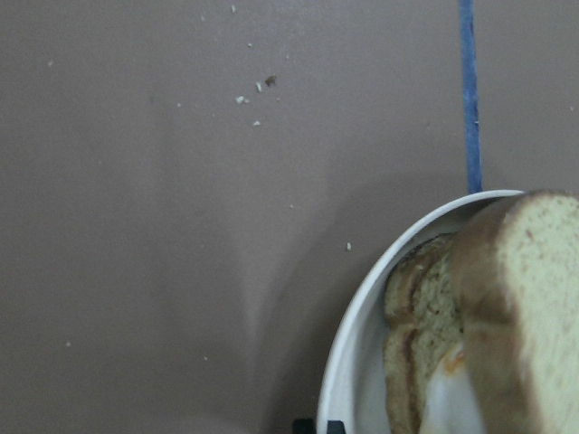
Query: How far into the scene is the surface at (354,14), counting from the camera? (in millimeters)
Result: 197mm
Query: Which is the closer of the two, the surface at (531,70) or the surface at (21,338)?
Result: the surface at (21,338)
Query: i need the depth for the surface at (434,154)
(in millimeters)
Result: 209mm
Query: Calculate the distance from the surface at (354,14) to the surface at (21,338). (in millimeters)
Result: 190mm
Query: Is the gap between the camera and the surface at (419,240) smaller than 400mm?
Result: yep
Query: From where the camera is, is the surface at (526,352) the more distant one compared to the surface at (118,393)?
Result: nope
